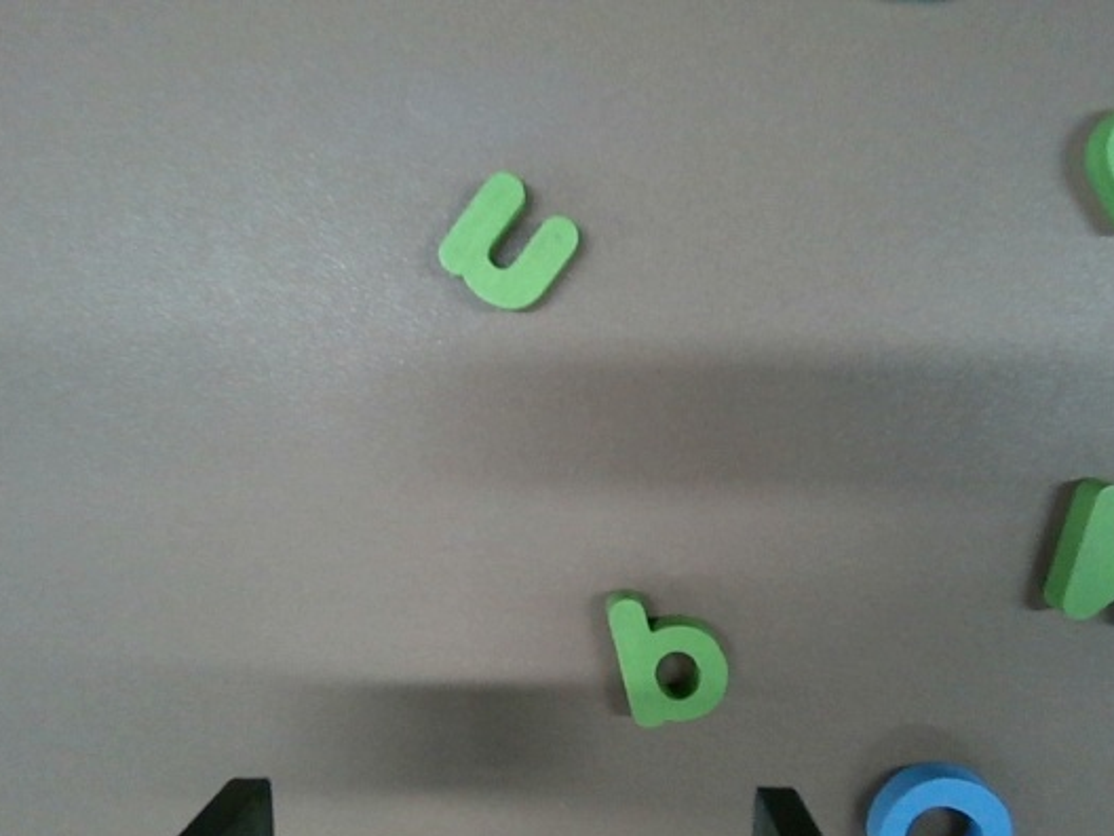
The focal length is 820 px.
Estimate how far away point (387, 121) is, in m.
0.17
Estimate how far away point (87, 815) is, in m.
0.21
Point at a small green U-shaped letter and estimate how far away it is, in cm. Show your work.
Location: (513, 286)
Opposite edges: (467, 212), (554, 282)
Span in the image = sqrt((554 - 467)**2 + (282 - 212)**2) = 112 px
True span ~ 2.3 cm
Distance = focal length * true span / span in the image = 820 * 2.3 / 112 = 16.8 cm
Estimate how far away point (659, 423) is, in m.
0.19
